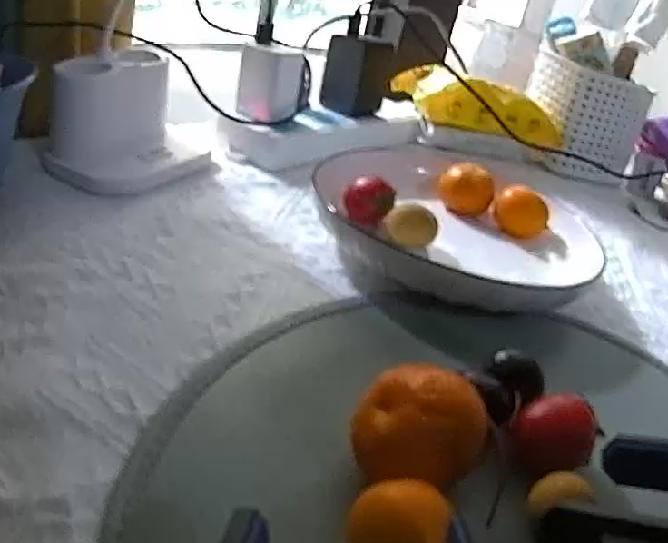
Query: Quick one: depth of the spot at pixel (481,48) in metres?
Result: About 2.10 m.
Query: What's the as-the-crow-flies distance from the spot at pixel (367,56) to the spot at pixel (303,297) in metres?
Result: About 0.25 m.
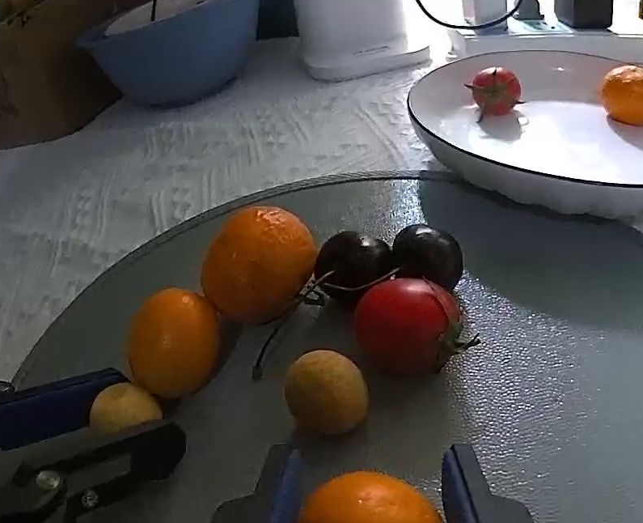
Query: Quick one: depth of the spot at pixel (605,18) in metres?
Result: About 0.32 m.
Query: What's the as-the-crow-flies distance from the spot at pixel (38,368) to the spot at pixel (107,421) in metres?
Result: About 0.09 m.
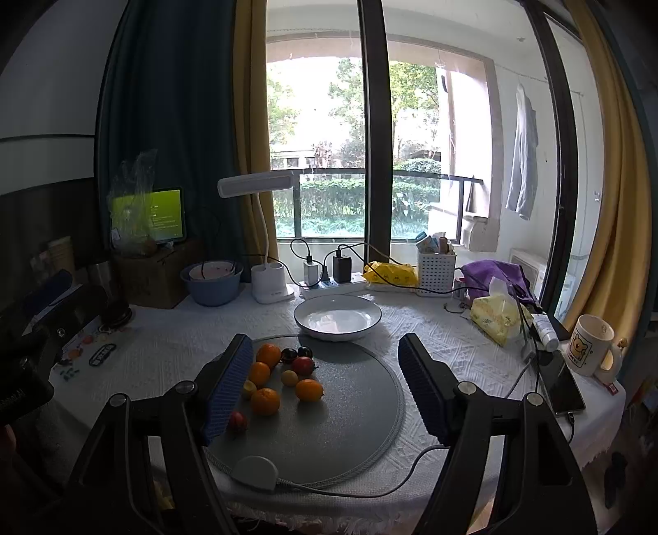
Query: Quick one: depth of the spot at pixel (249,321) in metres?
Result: About 0.53 m.
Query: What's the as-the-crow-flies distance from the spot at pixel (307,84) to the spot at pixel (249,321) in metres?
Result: About 0.71 m.
